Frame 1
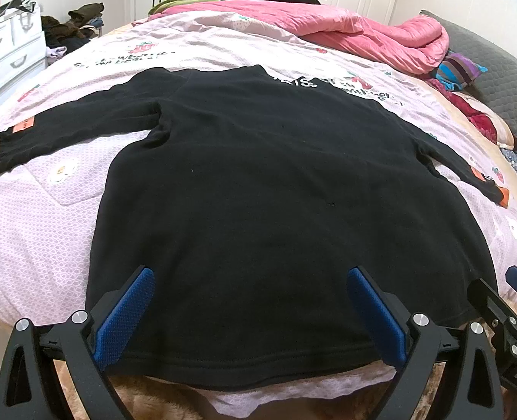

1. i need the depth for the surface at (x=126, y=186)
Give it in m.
0.156
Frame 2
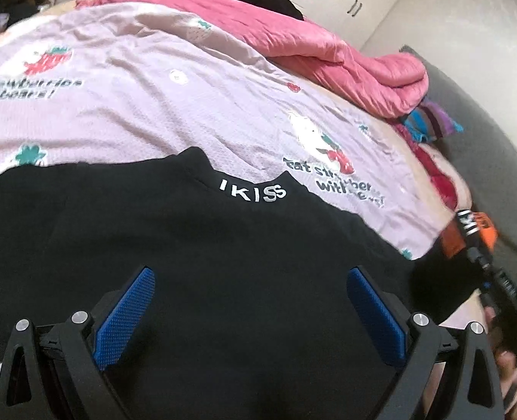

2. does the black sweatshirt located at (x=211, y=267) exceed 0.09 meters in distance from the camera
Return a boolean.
true
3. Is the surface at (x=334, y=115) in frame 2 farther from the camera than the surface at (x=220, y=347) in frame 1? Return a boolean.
true
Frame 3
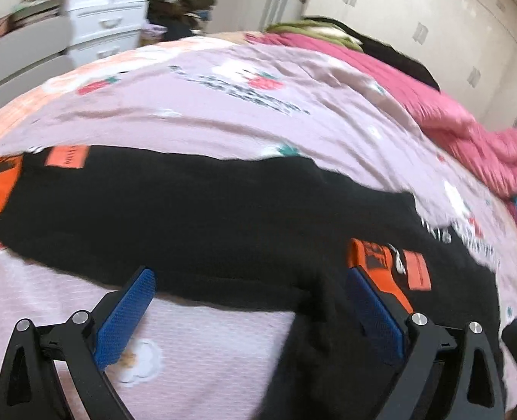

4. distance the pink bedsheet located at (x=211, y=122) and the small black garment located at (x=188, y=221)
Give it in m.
0.150
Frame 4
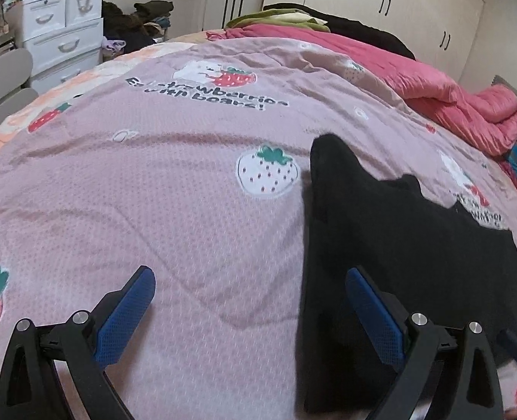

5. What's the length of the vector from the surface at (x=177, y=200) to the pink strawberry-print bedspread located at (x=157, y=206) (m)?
0.016
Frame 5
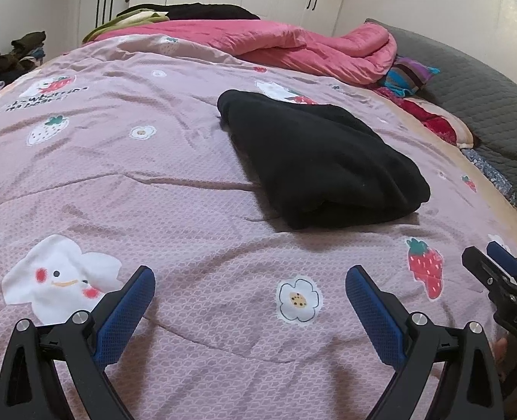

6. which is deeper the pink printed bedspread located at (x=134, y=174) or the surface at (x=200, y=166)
surface at (x=200, y=166)
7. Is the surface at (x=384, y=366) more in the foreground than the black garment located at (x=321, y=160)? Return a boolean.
true
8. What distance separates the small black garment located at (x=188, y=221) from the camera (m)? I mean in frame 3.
0.170
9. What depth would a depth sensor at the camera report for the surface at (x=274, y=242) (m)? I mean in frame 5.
0.169
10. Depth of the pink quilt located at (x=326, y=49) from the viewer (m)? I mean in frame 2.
0.706
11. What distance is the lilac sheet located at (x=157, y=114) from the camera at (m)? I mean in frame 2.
0.256
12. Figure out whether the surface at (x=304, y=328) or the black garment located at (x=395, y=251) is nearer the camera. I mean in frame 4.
surface at (x=304, y=328)
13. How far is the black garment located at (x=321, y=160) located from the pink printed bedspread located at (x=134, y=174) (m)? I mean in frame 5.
0.171
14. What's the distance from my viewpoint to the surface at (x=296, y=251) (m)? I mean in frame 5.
0.170
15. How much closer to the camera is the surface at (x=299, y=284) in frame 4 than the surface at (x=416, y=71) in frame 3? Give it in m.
0.580
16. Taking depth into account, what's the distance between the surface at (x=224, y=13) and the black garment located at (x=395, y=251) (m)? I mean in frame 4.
3.289
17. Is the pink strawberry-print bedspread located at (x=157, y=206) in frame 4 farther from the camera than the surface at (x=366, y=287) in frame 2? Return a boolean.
true
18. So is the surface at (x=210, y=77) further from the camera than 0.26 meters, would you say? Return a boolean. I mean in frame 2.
true
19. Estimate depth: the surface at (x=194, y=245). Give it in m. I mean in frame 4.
0.154
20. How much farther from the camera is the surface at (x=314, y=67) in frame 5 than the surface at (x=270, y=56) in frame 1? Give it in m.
0.414
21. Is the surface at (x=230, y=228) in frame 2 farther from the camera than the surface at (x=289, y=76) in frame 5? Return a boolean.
false
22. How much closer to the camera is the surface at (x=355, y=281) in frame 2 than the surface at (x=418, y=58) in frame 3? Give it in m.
1.547
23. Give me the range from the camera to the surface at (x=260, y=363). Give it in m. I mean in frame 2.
0.155
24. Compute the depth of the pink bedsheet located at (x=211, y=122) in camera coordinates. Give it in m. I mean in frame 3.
0.267
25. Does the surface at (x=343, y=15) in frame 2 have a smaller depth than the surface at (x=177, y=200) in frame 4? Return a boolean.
false
